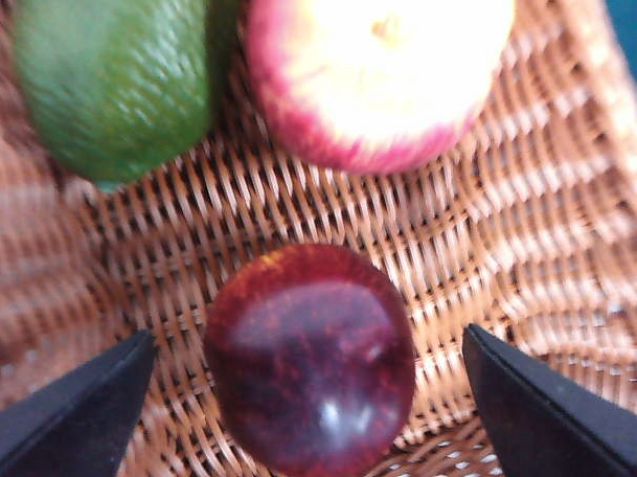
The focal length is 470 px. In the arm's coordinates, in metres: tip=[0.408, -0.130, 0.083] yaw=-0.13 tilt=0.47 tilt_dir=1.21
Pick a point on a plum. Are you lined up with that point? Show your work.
Plum: pixel (312, 363)
Where the gripper would land: (314, 340)
Error right in the image: about -0.002 m
Error up in the image: about -0.004 m
Image right, in the arm's axes = (cos(yaw), sin(yaw)) = (cos(-0.13), sin(-0.13)) = (0.992, -0.130)
Image up, in the arm's axes = (-sin(yaw), cos(yaw)) = (0.130, 0.992)
Move = error right * image right + error up * image up = -0.002 * (0.992, -0.130) + (-0.004) * (0.130, 0.992) = (-0.003, -0.004) m
Target = tip + move = (0.408, -0.130) + (-0.003, -0.004) = (0.405, -0.134) m
Length of the move = sqrt((-0.003)^2 + (-0.004)^2) = 0.005 m
Lined up (within 0.02 m)? 0.005 < 0.02, so yes
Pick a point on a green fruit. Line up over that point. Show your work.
Green fruit: pixel (115, 63)
Where the gripper would land: (314, 340)
Error right in the image: about -0.049 m
Error up in the image: about 0.068 m
Image right, in the arm's axes = (cos(yaw), sin(yaw)) = (cos(-0.13), sin(-0.13)) = (0.992, -0.130)
Image up, in the arm's axes = (-sin(yaw), cos(yaw)) = (0.130, 0.992)
Move = error right * image right + error up * image up = -0.049 * (0.992, -0.130) + 0.068 * (0.130, 0.992) = (-0.040, 0.074) m
Target = tip + move = (0.408, -0.130) + (-0.040, 0.074) = (0.368, -0.056) m
Length of the move = sqrt((-0.040)^2 + 0.074^2) = 0.084 m
Already lined up (within 0.02 m)? 0.084 >= 0.02, so no
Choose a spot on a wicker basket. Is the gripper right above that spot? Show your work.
Wicker basket: pixel (491, 216)
Where the gripper would land: (314, 340)
Error right in the image: about 0.070 m
Error up in the image: about 0.037 m
Image right, in the arm's axes = (cos(yaw), sin(yaw)) = (cos(-0.13), sin(-0.13)) = (0.992, -0.130)
Image up, in the arm's axes = (-sin(yaw), cos(yaw)) = (0.130, 0.992)
Move = error right * image right + error up * image up = 0.070 * (0.992, -0.130) + 0.037 * (0.130, 0.992) = (0.074, 0.028) m
Target = tip + move = (0.408, -0.130) + (0.074, 0.028) = (0.482, -0.102) m
Length of the move = sqrt(0.074^2 + 0.028^2) = 0.079 m
Lined up (within 0.02 m)? 0.079 >= 0.02, so no
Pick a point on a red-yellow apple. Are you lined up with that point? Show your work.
Red-yellow apple: pixel (381, 60)
Where the gripper would land: (314, 340)
Error right in the image: about 0.014 m
Error up in the image: about 0.066 m
Image right, in the arm's axes = (cos(yaw), sin(yaw)) = (cos(-0.13), sin(-0.13)) = (0.992, -0.130)
Image up, in the arm's axes = (-sin(yaw), cos(yaw)) = (0.130, 0.992)
Move = error right * image right + error up * image up = 0.014 * (0.992, -0.130) + 0.066 * (0.130, 0.992) = (0.022, 0.064) m
Target = tip + move = (0.408, -0.130) + (0.022, 0.064) = (0.430, -0.066) m
Length of the move = sqrt(0.022^2 + 0.064^2) = 0.068 m
Lined up (within 0.02 m)? 0.068 >= 0.02, so no
